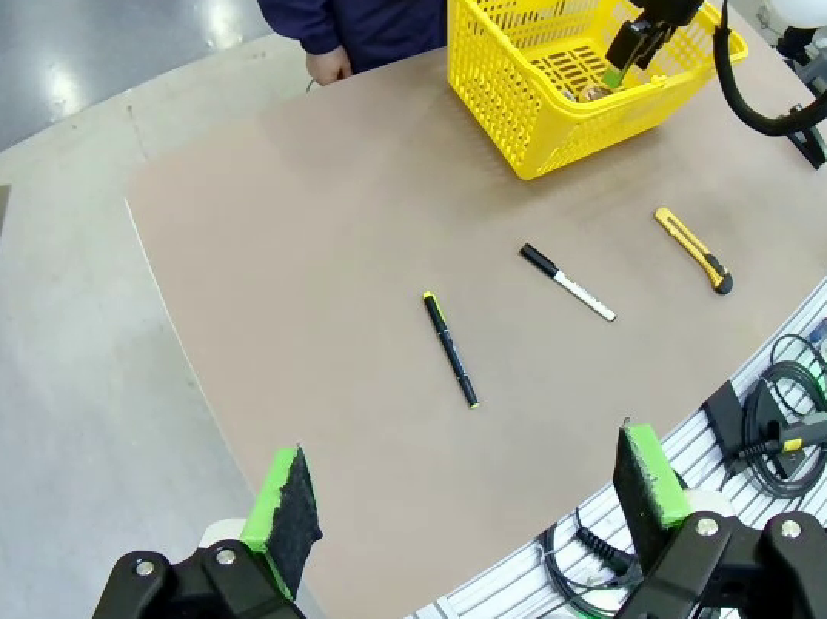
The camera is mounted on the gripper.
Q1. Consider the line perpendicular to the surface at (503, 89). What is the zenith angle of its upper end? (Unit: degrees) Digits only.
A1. 81

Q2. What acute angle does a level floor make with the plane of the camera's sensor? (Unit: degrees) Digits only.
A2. 21

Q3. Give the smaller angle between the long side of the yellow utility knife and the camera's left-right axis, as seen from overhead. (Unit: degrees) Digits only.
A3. 53

